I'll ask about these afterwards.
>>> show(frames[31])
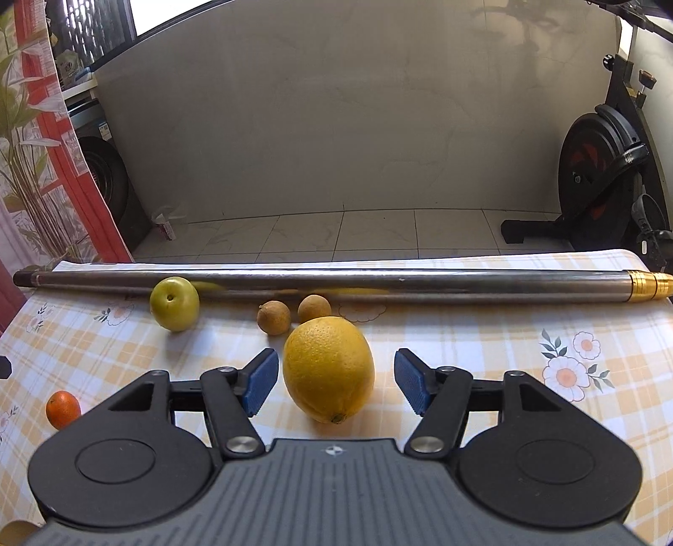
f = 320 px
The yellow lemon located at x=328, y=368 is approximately 5.2 centimeters in width.
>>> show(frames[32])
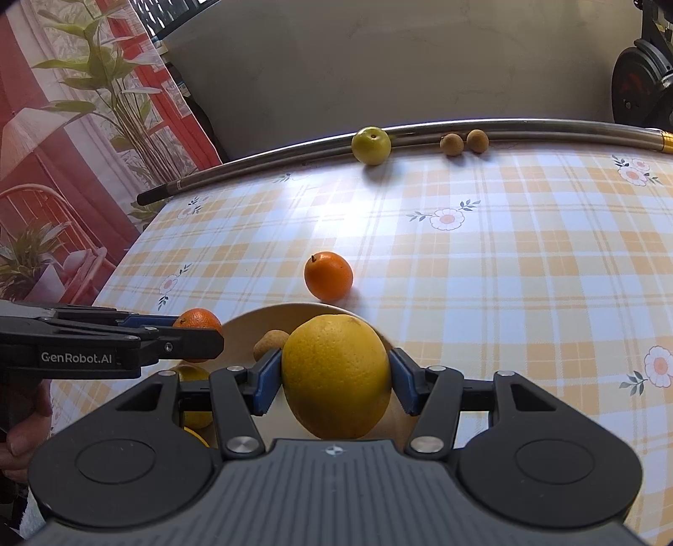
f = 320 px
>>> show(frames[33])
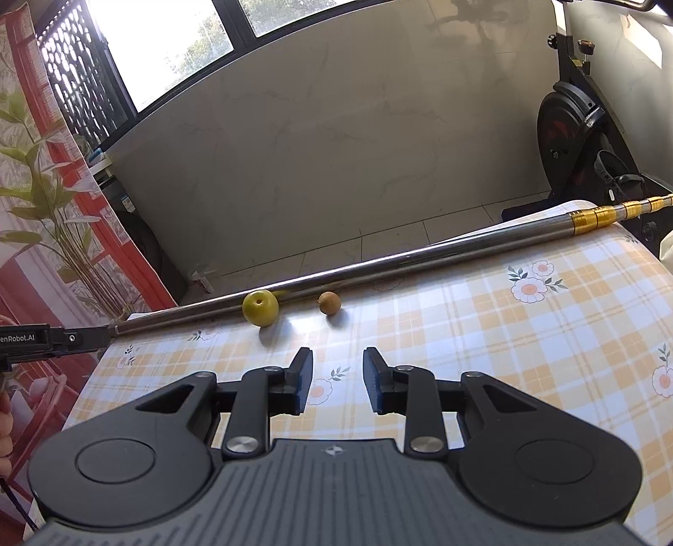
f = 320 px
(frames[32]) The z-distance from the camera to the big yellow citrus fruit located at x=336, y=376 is 10.9 centimeters.
